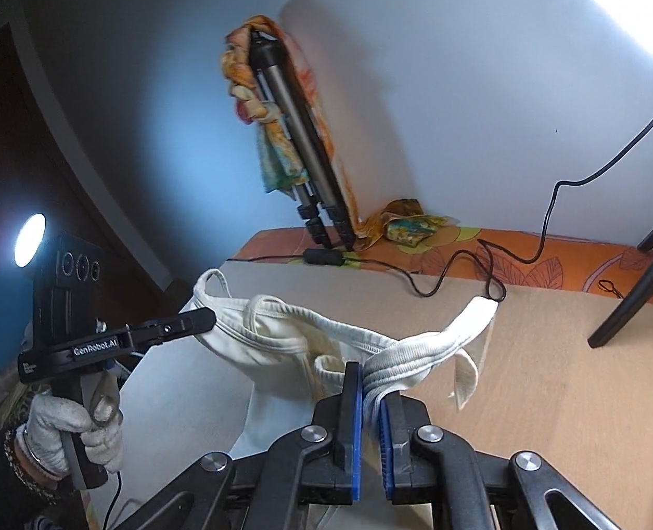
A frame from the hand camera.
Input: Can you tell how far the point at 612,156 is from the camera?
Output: Approx. 19.4 cm
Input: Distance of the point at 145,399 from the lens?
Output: Approx. 40.6 cm
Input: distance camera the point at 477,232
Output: Approx. 35.6 cm
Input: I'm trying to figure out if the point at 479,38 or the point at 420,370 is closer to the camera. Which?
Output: The point at 420,370
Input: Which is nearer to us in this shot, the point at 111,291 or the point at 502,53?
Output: The point at 502,53
